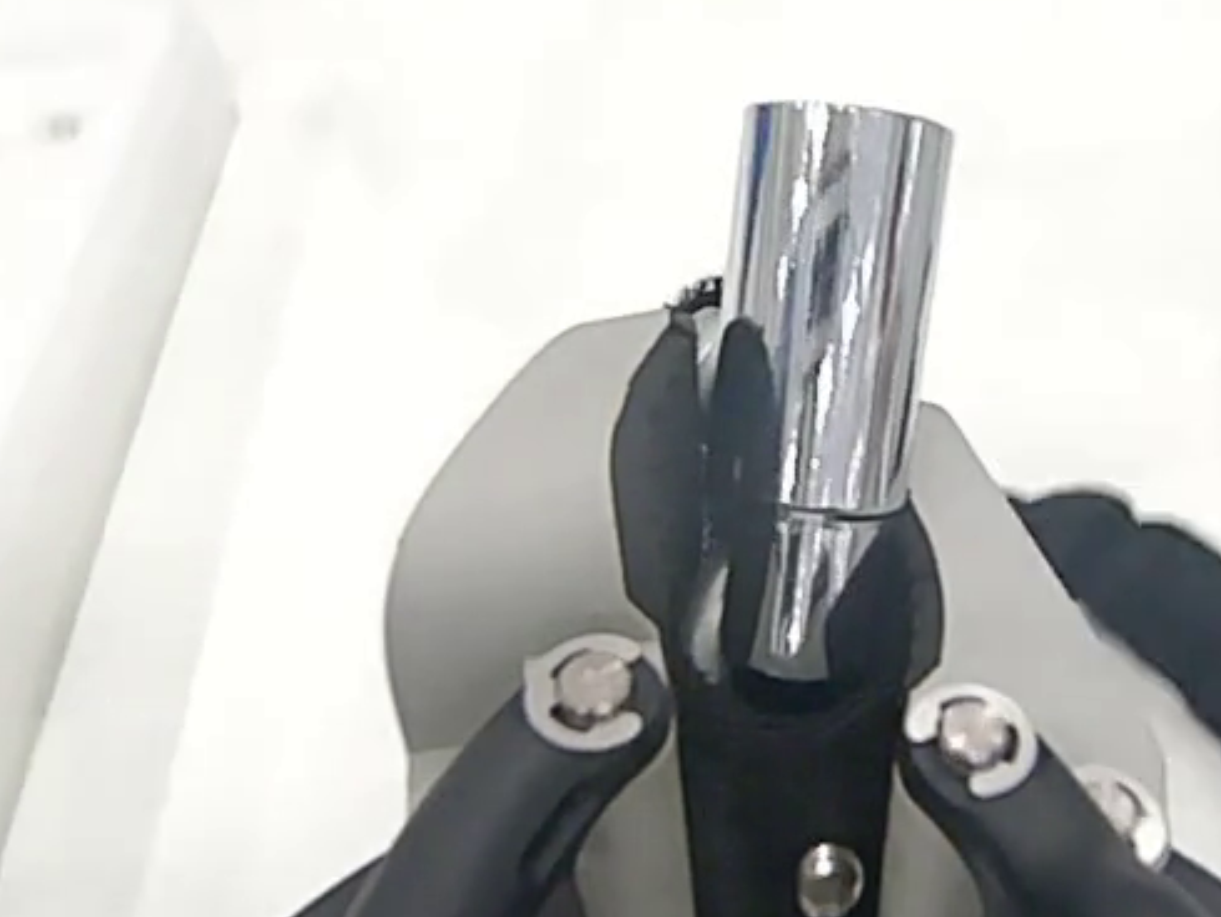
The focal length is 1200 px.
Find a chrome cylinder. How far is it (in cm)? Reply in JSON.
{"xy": [833, 230], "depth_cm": 10.7}
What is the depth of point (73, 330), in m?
0.30
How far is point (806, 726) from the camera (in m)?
0.10
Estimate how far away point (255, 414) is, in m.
0.32
